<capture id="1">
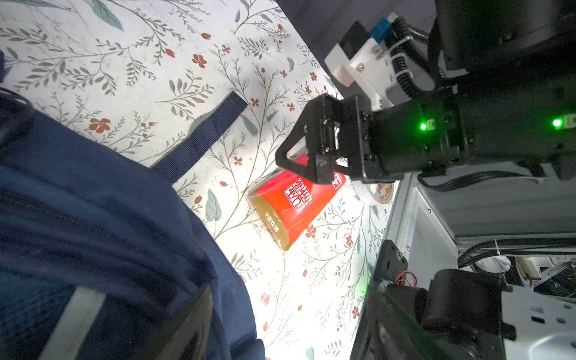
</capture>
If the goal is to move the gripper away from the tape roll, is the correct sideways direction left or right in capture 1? left
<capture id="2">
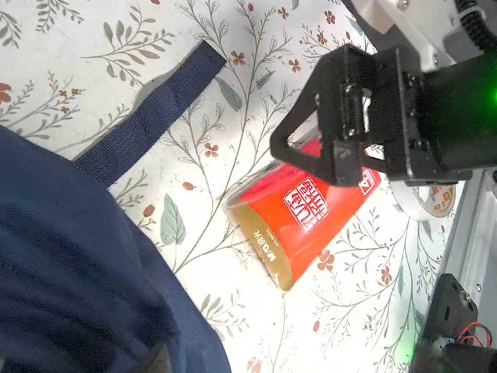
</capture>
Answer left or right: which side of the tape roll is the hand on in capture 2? left
